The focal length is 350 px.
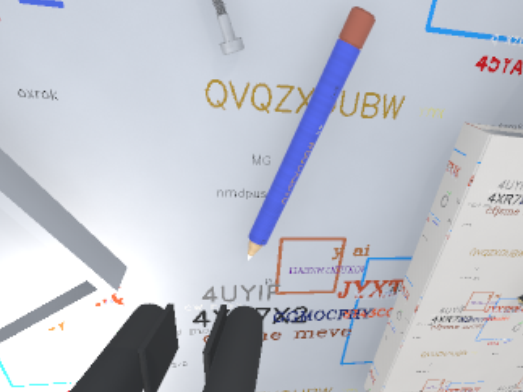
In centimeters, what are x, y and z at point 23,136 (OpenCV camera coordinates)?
(-10.5, -2.5, 16.8)

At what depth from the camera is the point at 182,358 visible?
0.24 metres

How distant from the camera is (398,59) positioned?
16.3 centimetres

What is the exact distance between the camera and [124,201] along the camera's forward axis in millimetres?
185

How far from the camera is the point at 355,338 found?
245mm

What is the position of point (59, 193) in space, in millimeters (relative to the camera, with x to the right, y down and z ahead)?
(-98, 0, 181)

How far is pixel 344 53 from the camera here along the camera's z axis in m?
0.15

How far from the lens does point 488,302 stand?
8.16 inches

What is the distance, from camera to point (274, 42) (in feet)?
0.52

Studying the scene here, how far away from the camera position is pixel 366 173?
7.37 inches

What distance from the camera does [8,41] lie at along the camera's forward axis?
0.15m

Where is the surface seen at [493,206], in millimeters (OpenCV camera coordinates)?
(125, 6, 175)
